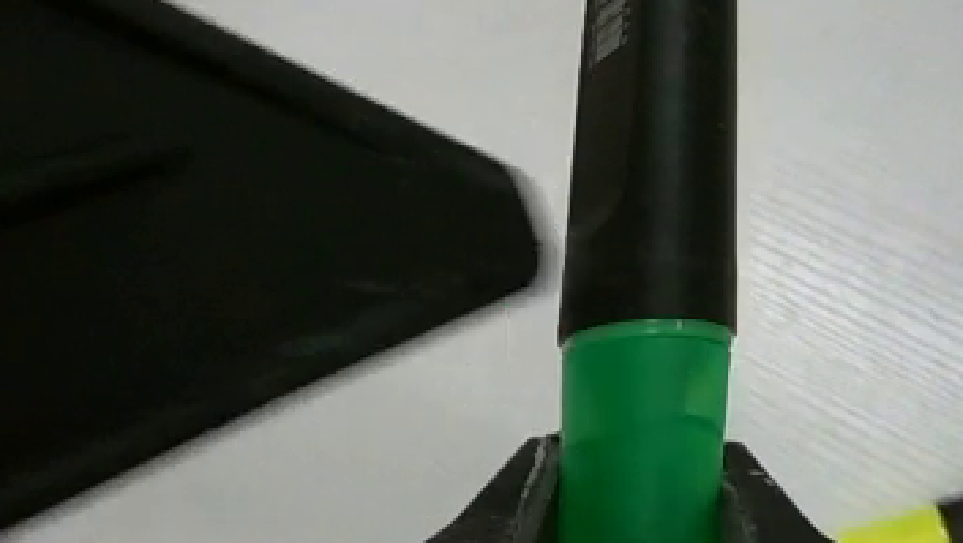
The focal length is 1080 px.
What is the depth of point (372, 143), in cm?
9.8
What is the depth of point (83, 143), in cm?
8.7
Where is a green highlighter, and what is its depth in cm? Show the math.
Pixel: (650, 271)
Edge pixels: (571, 190), (734, 193)
Apparent size = sqrt((734 - 571)^2 + (193 - 190)^2) = 163 px
Actual size ≈ 1.9 cm
Depth = focal length * actual size / apparent size = 1080 * 1.9 / 163 = 12.6 cm
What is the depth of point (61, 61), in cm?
8.6
